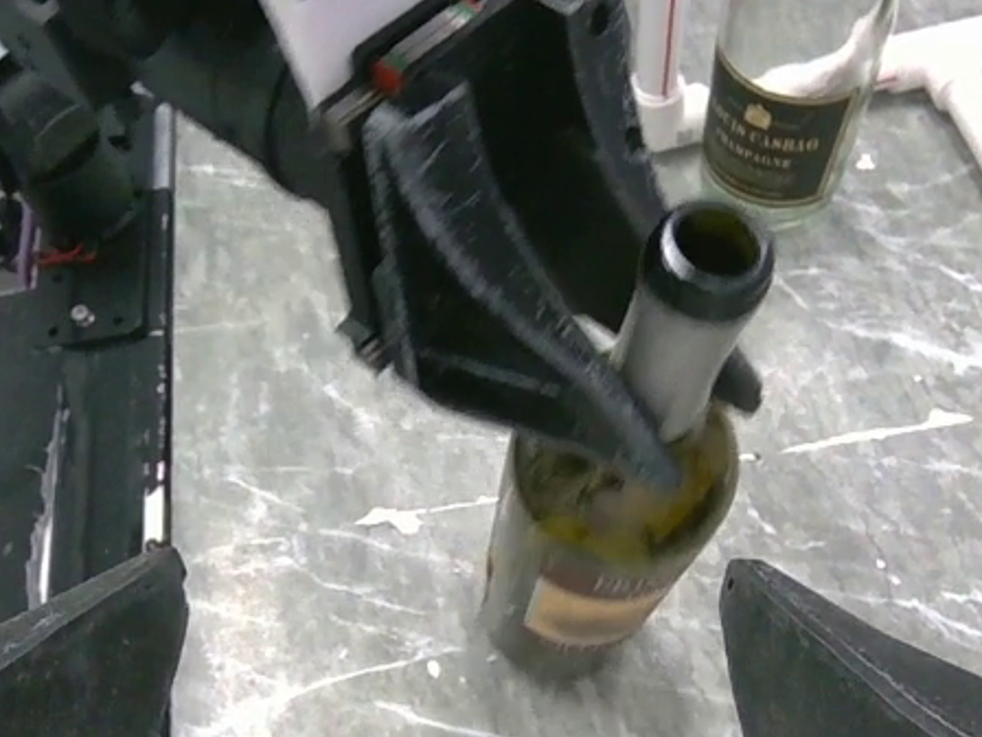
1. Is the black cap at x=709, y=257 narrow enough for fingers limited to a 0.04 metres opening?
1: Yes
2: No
1: Yes
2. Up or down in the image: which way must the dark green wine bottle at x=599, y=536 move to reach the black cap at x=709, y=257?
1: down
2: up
2: up
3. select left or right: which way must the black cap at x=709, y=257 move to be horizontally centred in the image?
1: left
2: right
1: left
